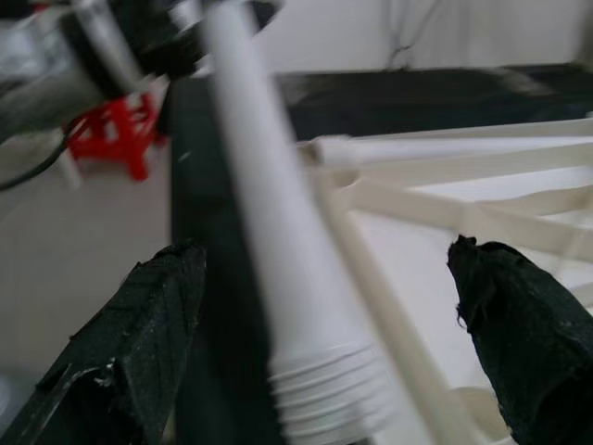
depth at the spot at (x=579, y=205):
14.9 in.
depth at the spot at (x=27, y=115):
9.8 in.
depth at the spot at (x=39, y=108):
9.8 in.
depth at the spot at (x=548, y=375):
2.6 in.
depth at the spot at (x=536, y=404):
2.7 in.
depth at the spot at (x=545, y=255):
13.0 in.
